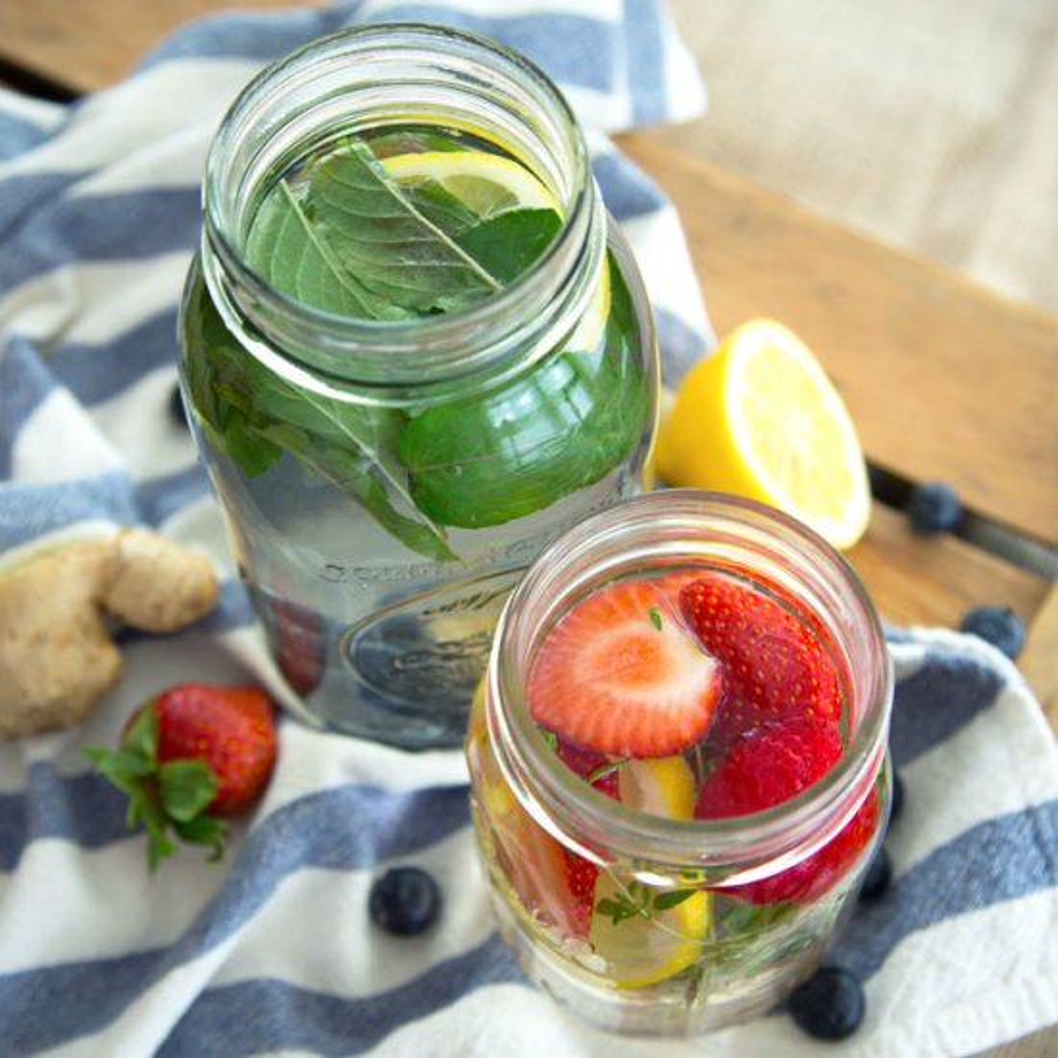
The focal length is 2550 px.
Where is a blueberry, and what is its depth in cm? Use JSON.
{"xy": [830, 1003], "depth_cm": 52.4}
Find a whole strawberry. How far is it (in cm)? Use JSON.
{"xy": [193, 762], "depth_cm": 54.9}
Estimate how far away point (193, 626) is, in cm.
59.0
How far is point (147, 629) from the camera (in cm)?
58.3
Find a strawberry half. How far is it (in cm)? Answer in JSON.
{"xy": [624, 676], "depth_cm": 46.1}
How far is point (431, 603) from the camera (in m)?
0.503
